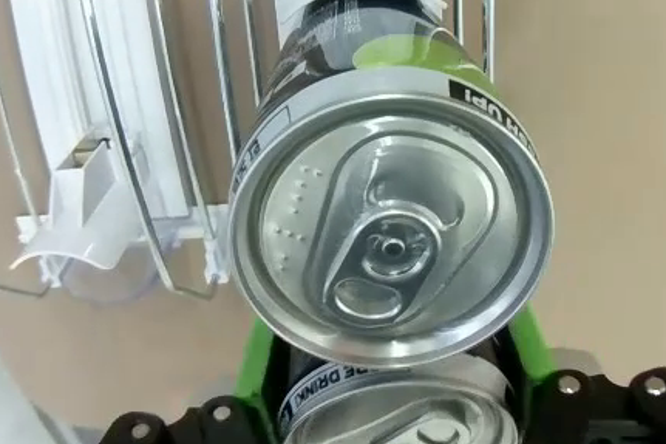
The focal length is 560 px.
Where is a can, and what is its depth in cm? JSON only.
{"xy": [391, 204], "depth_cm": 8.8}
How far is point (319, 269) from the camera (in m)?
0.092
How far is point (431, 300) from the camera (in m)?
0.095
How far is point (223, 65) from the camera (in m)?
0.221
